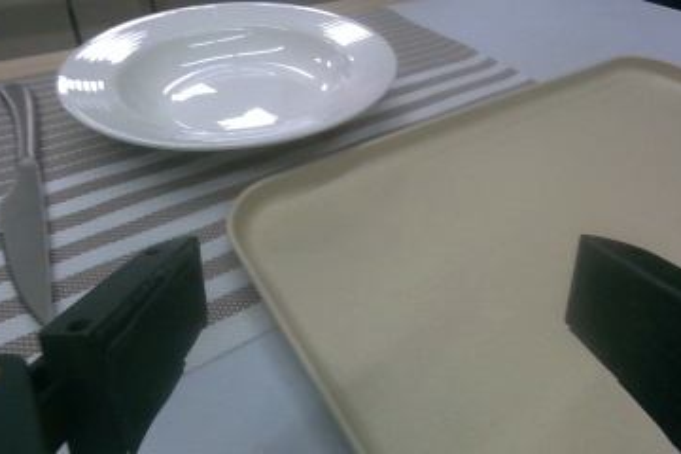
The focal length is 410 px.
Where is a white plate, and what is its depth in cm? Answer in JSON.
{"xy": [224, 76], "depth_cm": 30.7}
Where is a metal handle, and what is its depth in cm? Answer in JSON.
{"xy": [19, 97], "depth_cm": 28.6}
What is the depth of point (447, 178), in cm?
23.6
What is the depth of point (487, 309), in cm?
17.7
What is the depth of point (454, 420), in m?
0.145
